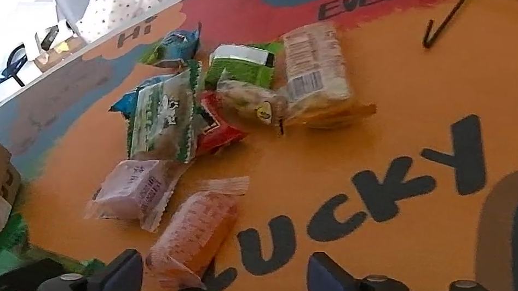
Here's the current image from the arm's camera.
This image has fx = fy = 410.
Direction in the image for moving the orange packet at (196, 237) to the snacks at (237, 89)? Pick up or down.
a. down
b. up
b. up

To get to the pink packet at (136, 191), does the snacks at (237, 89) need to travel up or down in the frame?
a. down
b. up
a. down

Assess: is the orange packet at (196, 237) narrow enough for a finger spread of 2 inches?
a. No
b. Yes
b. Yes

To be horizontally centred in the wrist-camera photo, does the pink packet at (136, 191) need to move right or left?
a. left
b. right
b. right

Given that the snacks at (237, 89) won't move, must the pink packet at (136, 191) go left or right to reach it?
a. right
b. left
a. right

